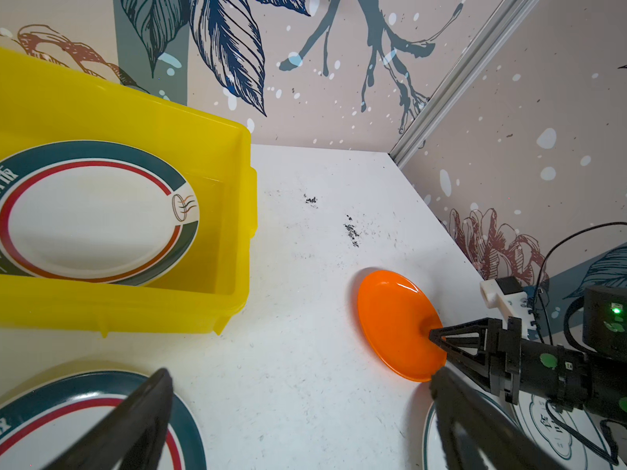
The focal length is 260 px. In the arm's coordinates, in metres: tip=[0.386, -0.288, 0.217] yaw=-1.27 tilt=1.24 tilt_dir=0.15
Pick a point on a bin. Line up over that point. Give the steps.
Bin: at (162, 307)
Where the gripper would land: (206, 447)
Offset right in the picture ≈ -0.061 m
Offset up in the picture ≈ 0.066 m
Picture right, in the arm's axes = (cos(yaw), sin(yaw)) = (cos(-1.27), sin(-1.27)) = (0.296, -0.955)
Picture up, in the arm's axes = (-sin(yaw), cos(yaw)) = (0.955, 0.296)
Move = offset right × picture right + offset up × picture up = -0.061 × (0.296, -0.955) + 0.066 × (0.955, 0.296) = (0.045, 0.078) m
Target = tip + move = (0.386, -0.288) + (0.045, 0.078) = (0.431, -0.210) m
Distance to move = √(0.045² + 0.078²) = 0.090 m
Lined up before moving (within 0.02 m)? 0.090 ≥ 0.02, so no
